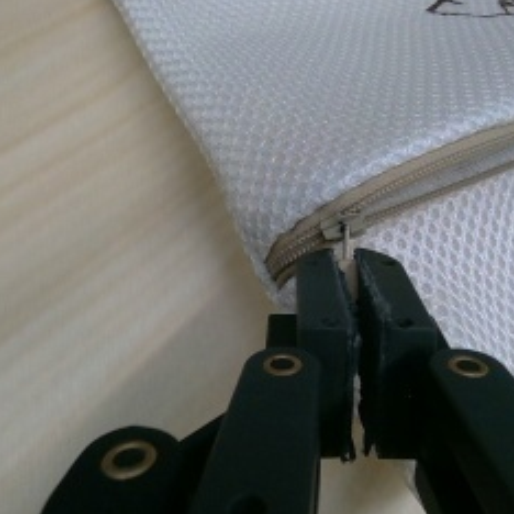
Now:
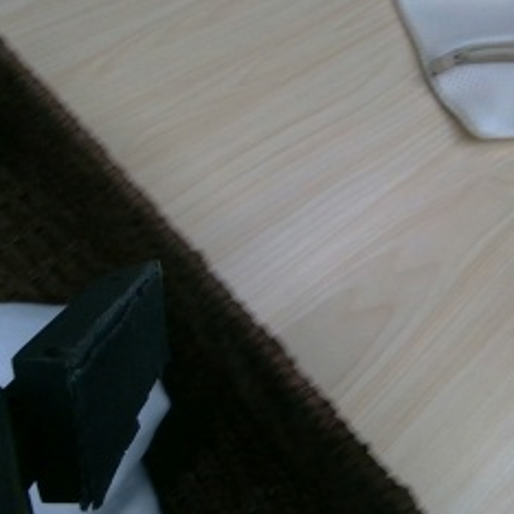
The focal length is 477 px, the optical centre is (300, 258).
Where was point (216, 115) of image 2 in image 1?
out of view
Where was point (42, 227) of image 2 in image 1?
out of view
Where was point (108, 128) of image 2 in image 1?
out of view
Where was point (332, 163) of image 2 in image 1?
[29, 276]
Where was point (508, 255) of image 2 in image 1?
hidden
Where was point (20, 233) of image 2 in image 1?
out of view
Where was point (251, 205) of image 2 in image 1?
out of view
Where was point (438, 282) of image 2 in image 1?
out of view
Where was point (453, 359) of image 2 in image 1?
out of view
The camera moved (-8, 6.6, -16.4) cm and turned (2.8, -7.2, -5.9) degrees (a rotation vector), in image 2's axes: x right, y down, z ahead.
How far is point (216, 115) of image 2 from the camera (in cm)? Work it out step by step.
In image 1: out of view, so can't triangulate
Estimated depth ≈ 31.7 cm
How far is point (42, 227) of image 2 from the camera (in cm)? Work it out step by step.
In image 1: out of view, so can't triangulate
Estimated depth ≈ 25.5 cm
